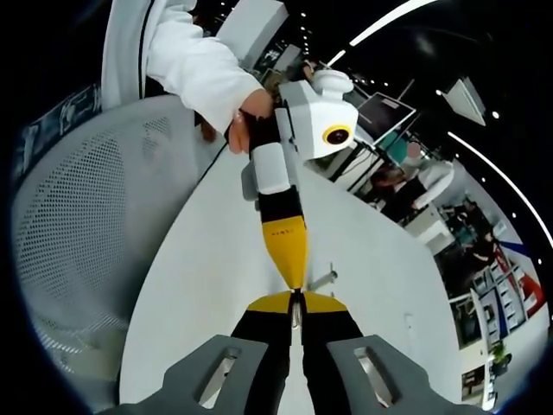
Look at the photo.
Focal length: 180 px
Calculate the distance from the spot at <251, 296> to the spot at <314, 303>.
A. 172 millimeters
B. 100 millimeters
A
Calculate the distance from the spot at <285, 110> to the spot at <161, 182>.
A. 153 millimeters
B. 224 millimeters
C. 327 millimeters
B
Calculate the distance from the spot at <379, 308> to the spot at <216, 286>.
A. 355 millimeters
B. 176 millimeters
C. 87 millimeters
A
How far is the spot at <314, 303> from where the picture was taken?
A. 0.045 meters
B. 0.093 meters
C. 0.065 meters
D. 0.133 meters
B
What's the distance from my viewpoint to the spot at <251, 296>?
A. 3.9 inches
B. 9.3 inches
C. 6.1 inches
B
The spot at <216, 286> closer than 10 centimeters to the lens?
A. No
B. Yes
A
